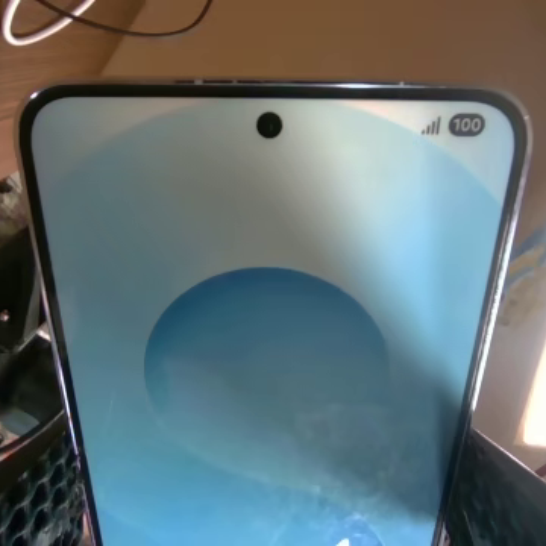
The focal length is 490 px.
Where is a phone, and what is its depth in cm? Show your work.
Position in the image: (272, 220)
Edges: (49, 313), (493, 313)
Size in the image = 493 - 49 = 444 px
Physical size ≈ 7.4 cm
Distance = focal length * physical size / size in the image = 490 * 7.4 / 444 = 8.2 cm
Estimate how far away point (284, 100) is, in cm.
7.0
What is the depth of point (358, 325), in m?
0.083
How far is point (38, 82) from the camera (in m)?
0.646
